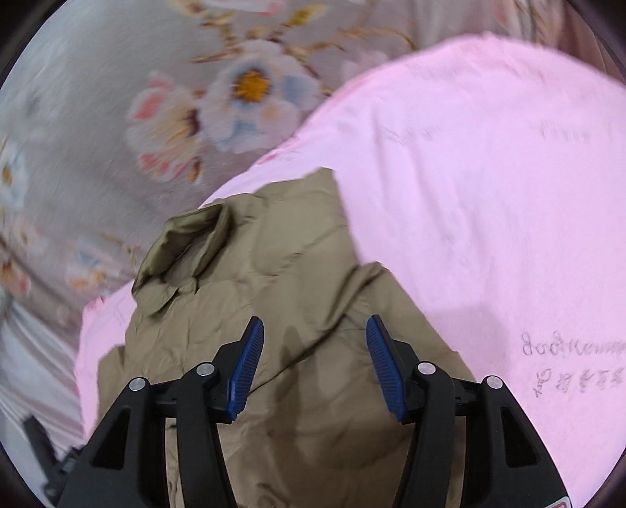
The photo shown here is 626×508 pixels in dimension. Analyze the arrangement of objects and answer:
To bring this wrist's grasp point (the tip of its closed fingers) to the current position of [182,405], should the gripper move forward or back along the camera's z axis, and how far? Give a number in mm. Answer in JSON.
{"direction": "back", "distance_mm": 74}

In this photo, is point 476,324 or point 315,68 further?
point 315,68

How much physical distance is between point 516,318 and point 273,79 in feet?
1.481

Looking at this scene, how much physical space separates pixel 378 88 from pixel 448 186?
0.296 metres

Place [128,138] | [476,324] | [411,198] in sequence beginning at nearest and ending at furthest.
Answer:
[476,324], [411,198], [128,138]

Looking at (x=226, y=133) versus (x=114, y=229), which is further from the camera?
(x=114, y=229)

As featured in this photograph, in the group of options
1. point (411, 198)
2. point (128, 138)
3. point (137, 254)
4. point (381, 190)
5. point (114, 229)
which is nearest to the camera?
point (411, 198)

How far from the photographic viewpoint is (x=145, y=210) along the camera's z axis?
0.440m

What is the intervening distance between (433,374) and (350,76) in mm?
467

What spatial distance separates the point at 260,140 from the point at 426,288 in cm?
40.9

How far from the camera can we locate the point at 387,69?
32.9cm

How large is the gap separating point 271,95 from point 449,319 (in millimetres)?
427

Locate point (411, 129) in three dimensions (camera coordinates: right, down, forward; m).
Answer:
(0.121, -0.166, 0.252)

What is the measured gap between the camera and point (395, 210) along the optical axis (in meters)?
0.195

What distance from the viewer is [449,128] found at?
0.219m

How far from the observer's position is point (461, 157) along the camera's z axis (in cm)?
18.5

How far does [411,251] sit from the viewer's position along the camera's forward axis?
164 mm

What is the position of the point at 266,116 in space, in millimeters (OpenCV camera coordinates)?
(-87, -268, 379)

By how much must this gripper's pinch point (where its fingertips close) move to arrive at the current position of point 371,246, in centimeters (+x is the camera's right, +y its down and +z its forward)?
(4.4, -4.9, 5.9)

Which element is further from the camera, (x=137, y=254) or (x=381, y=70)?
(x=137, y=254)

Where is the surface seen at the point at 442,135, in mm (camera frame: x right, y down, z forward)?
(144, -143, 218)

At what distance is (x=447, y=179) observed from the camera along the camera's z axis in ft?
0.591

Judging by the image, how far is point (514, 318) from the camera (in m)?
0.096

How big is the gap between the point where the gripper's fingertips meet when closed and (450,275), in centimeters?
9.0

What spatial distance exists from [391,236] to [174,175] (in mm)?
439

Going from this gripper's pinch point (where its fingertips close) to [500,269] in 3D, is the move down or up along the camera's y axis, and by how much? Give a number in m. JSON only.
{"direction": "up", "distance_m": 0.033}

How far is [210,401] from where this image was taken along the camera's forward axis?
63 millimetres
